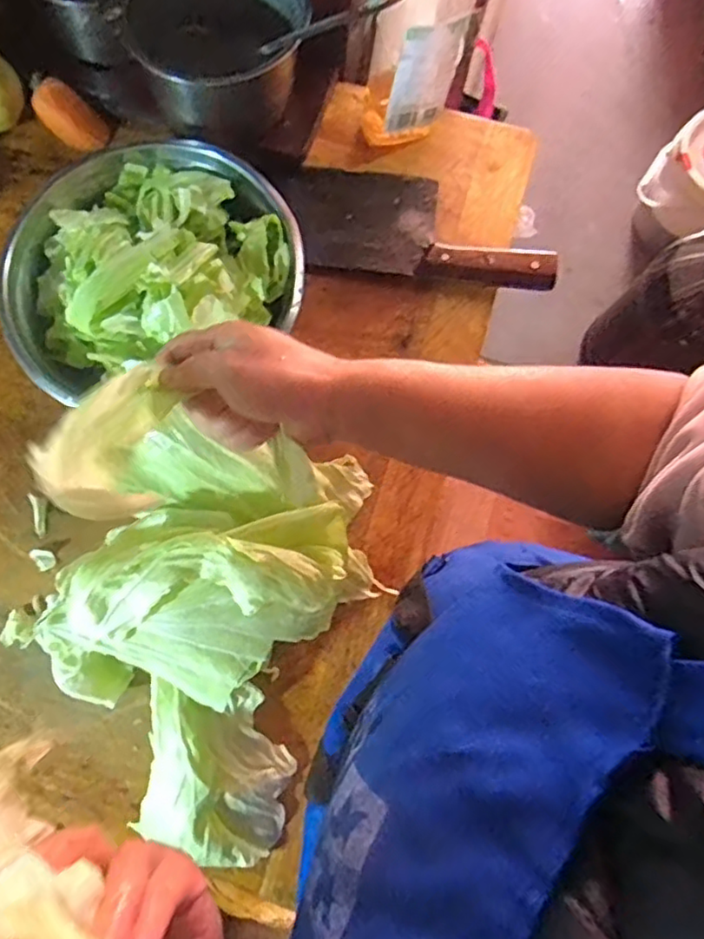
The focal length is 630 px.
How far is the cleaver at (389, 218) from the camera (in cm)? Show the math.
Edges: (258, 166), (555, 282)
True span ~ 28.7 cm
Apparent span = sqrt((555 - 258)**2 + (282 - 166)**2) = 319 px
Depth = focal length * true span / apparent span = 630 * 28.7 / 319 = 56.7 cm
